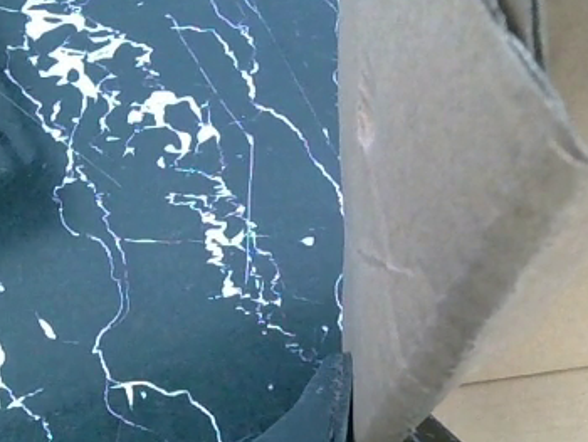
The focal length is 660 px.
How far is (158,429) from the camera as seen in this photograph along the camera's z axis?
0.729ft

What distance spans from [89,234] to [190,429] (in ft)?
0.307

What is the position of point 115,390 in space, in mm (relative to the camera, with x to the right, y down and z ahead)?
(-62, 59, 231)

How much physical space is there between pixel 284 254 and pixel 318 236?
16 millimetres

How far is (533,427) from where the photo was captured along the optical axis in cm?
21.0

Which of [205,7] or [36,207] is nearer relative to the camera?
[36,207]

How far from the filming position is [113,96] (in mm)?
317

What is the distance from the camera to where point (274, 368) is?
23.3 centimetres

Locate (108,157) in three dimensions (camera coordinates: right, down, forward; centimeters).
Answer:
(-7.8, -2.6, 29.6)

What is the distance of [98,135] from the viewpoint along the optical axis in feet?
0.995

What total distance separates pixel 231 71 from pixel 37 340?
15.2cm

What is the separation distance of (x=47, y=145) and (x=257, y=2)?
130 mm

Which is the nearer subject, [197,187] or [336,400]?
[336,400]

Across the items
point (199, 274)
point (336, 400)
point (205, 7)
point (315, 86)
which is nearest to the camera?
point (336, 400)

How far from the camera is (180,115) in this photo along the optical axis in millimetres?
308

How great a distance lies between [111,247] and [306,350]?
0.292 ft

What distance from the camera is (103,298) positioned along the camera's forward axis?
0.254 meters

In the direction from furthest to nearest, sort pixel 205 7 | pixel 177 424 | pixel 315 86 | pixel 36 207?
pixel 205 7, pixel 315 86, pixel 36 207, pixel 177 424

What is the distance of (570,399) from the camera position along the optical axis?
21.3cm

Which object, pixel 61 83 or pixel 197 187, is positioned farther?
pixel 61 83

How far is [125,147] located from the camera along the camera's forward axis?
0.980ft

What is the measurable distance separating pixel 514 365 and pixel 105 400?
143mm

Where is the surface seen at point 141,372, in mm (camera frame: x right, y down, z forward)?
(-53, 54, 235)
